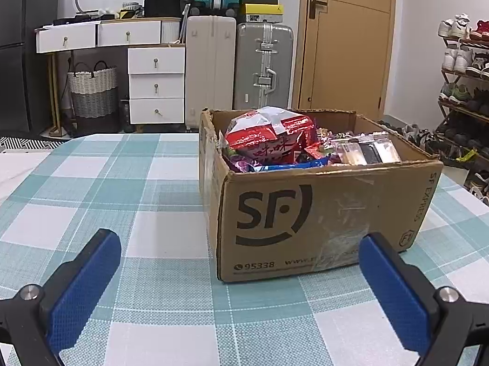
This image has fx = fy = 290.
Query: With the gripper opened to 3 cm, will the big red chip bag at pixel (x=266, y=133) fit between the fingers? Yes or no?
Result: No.
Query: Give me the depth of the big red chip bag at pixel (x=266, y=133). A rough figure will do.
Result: I'd say 31 cm.
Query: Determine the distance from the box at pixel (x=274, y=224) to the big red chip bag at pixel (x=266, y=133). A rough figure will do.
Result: Straight line: 10 cm.
